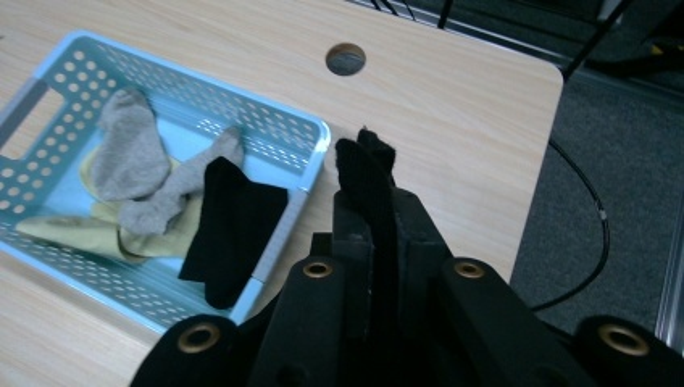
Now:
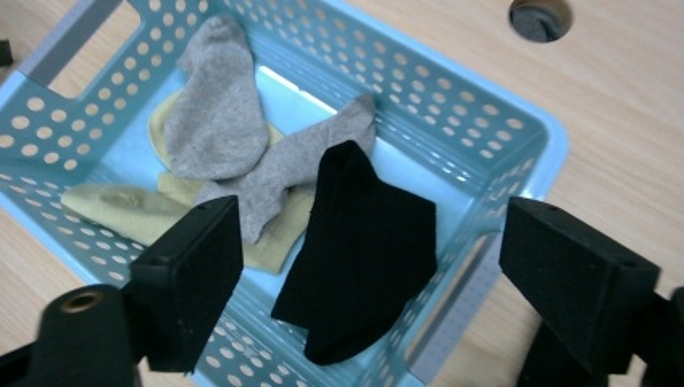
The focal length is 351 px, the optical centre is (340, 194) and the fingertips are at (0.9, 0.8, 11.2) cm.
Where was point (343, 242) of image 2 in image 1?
[222, 222]
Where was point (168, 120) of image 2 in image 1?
[93, 164]
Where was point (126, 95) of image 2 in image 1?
[59, 153]
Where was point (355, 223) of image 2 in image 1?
[231, 209]
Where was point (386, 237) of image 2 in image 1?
[252, 215]
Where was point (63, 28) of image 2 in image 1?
[7, 112]
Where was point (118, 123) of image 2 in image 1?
[55, 174]
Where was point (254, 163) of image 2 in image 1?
[159, 184]
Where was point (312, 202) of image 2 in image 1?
[202, 202]
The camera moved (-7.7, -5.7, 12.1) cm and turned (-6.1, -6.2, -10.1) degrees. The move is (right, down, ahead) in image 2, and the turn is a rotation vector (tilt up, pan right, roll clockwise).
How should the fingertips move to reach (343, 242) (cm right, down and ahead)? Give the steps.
Match in image 1: (222, 222)
Lens distortion: small
Without the rotation = (222, 222) rotated by (6.1, 6.2, 10.1) degrees = (263, 167)
Parallax in x = 263 − 343 = -80 px
Pixels from centre = 263 − 340 = -77 px
Depth = (focal length × move right − pixels from centre × move ahead) ÷ parallax = (351 × (-7.7) − (-77) × 12.1) ÷ (-80) = (-2702.7 − (-931.7)) ÷ (-80) = -1771 ÷ (-80) = 22.1 cm
Right of the camera = (x − centre x) × depth ÷ focal length = (343 − 340) × 22.1 ÷ 351 = 0.2 cm
Down from the camera = (y − centre y) × depth ÷ focal length = (242 − 194) × 22.1 ÷ 351 = 3.0 cm
Offset = (right, down, depth) − fingertips = (0.2, 3.0, 22.1) − (0.9, 0.8, 11.2) = (-0.7, 2.2, 10.9) cm
Between the fingers? no
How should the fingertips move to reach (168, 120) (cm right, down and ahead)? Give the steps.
Match in image 1: (93, 164)
Lens distortion: small
Without the rotation = (93, 164) rotated by (6.1, 6.2, 10.1) degrees = (153, 91)
Parallax in y = 91 − 120 = -29 px
Pixels from centre = 91 − 194 = -103 px
Depth = (focal length × move down − pixels from centre × move ahead) ÷ parallax = (351 × (-5.7) − (-103) × 12.1) ÷ (-29) = (-2000.7 − (-1246.3)) ÷ (-29) = -754.4 ÷ (-29) = 26.0 cm
Right of the camera = (x − centre x) × depth ÷ focal length = (168 − 340) × 26.0 ÷ 351 = -12.7 cm
Down from the camera = (y − centre y) × depth ÷ focal length = (120 − 194) × 26.0 ÷ 351 = -5.5 cm
Offset = (right, down, depth) − fingertips = (-12.7, -5.5, 26.0) − (0.9, 0.8, 11.2) = (-13.6, -6.3, 14.8) cm
Between the fingers? no
